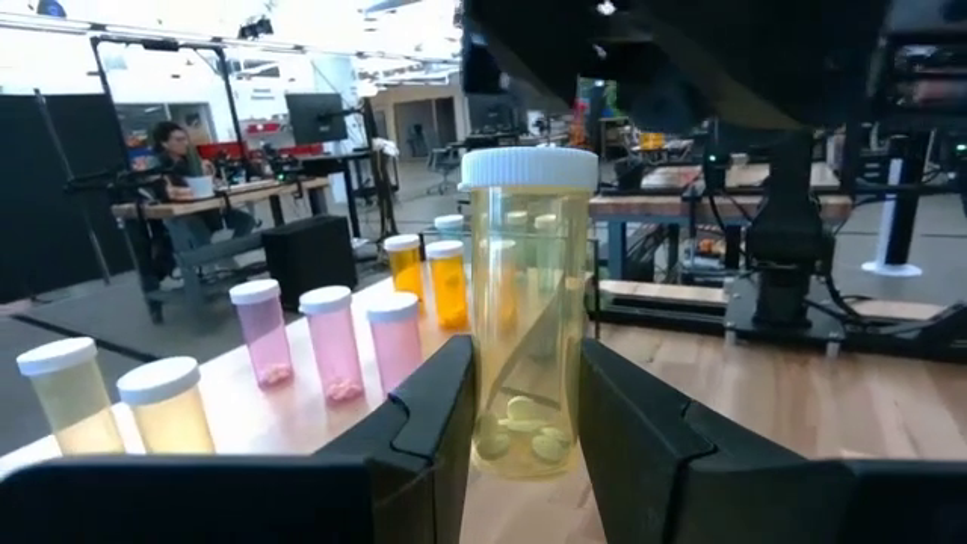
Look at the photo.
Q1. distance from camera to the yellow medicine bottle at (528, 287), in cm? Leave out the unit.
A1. 9.4

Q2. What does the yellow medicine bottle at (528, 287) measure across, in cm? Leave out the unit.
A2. 2.3

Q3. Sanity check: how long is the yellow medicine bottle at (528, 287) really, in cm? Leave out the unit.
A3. 6.3

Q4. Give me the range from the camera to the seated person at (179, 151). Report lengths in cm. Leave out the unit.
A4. 331.4

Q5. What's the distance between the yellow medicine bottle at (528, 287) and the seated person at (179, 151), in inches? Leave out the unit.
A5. 155.2

